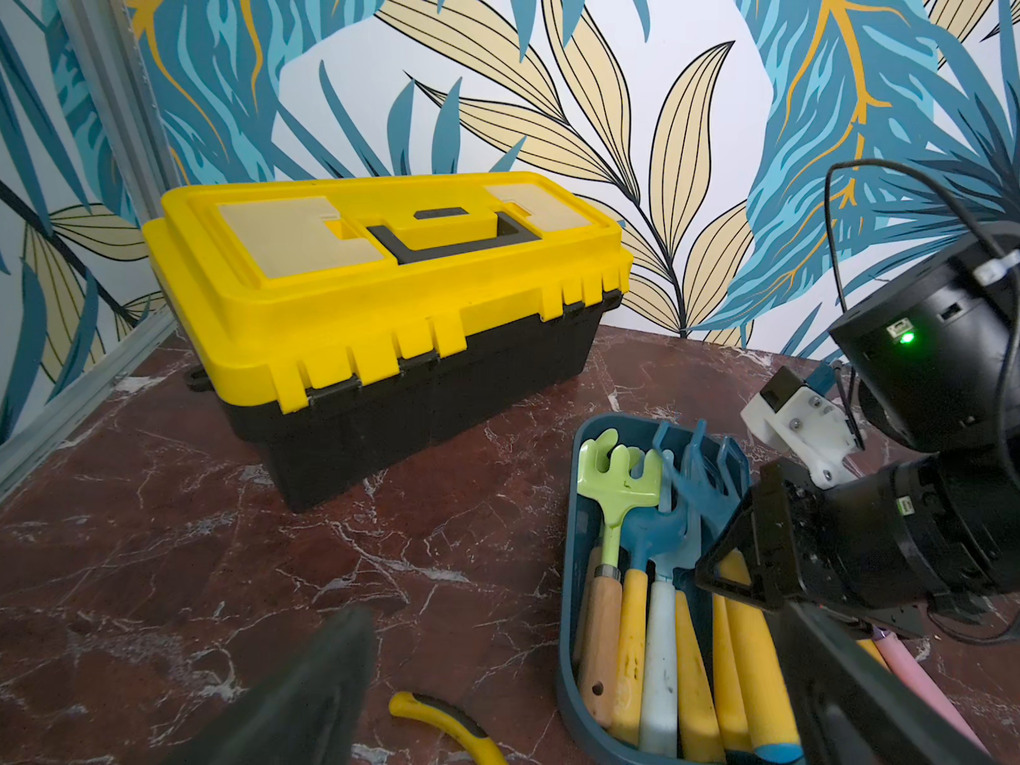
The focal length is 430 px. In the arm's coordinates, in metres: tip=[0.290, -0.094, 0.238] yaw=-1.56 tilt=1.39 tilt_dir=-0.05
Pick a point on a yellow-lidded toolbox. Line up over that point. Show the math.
Yellow-lidded toolbox: pixel (381, 306)
Where the gripper would land: below the image
Error right in the image ≈ -0.106 m
Error up in the image ≈ 0.196 m
Image right, in the arm's axes = (cos(yaw), sin(yaw)) = (cos(-1.56), sin(-1.56)) = (0.011, -1.000)
Image up, in the arm's axes = (-sin(yaw), cos(yaw)) = (1.000, 0.011)
Move = error right · image right + error up · image up = -0.106 · (0.011, -1.000) + 0.196 · (1.000, 0.011) = (0.195, 0.108) m
Goal = tip + move = (0.290, -0.094) + (0.195, 0.108) = (0.485, 0.014) m
Length of the move = √(0.195² + 0.108²) = 0.223 m
Lined up to begin with (within 0.02 m)? 0.223 ≥ 0.02, so no
